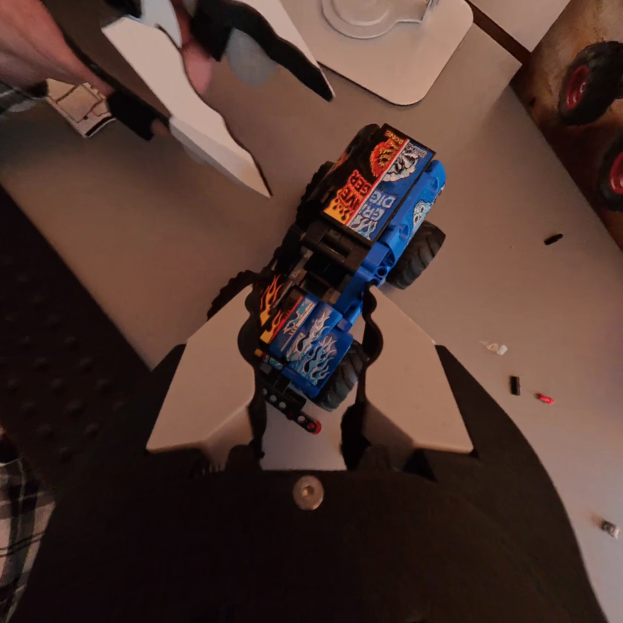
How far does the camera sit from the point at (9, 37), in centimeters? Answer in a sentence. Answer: The z-distance from the camera to the point at (9, 37) is 15 cm.
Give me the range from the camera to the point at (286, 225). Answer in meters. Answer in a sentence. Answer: The depth of the point at (286, 225) is 0.25 m.
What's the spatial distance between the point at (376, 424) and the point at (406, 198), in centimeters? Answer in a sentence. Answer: The point at (376, 424) and the point at (406, 198) sit about 12 cm from each other.
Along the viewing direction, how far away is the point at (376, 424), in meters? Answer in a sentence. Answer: Seen from the camera, the point at (376, 424) lies at a depth of 0.07 m.
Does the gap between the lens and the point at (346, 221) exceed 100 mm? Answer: yes
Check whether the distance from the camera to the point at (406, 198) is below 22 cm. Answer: yes
